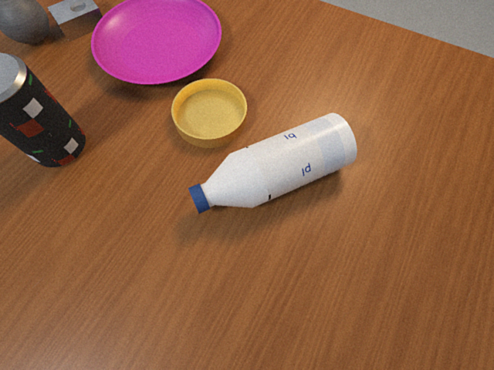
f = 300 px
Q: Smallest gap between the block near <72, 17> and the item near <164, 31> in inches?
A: 0.3 in
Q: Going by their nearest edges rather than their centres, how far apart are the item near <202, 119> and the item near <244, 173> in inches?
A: 1.5 in
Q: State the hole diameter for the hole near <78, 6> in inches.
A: 0.9 in
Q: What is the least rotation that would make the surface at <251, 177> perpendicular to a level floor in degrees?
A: 65°
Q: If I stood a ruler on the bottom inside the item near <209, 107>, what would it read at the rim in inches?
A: 0.7 in
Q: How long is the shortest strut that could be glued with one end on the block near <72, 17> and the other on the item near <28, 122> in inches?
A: 6.2 in
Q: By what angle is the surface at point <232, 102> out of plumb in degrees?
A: 90°
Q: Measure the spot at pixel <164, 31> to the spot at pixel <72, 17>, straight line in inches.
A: 5.1 in
